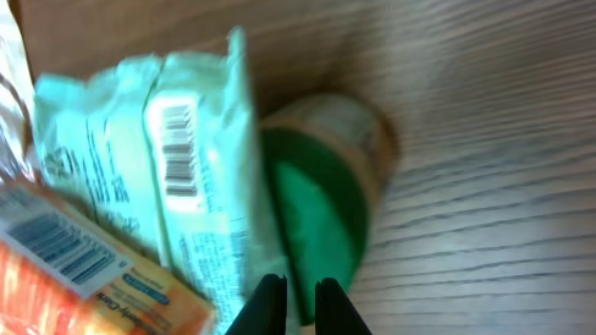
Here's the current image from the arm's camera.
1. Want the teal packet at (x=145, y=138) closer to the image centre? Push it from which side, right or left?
Left
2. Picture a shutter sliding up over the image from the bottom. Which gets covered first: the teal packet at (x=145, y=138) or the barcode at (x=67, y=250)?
The barcode
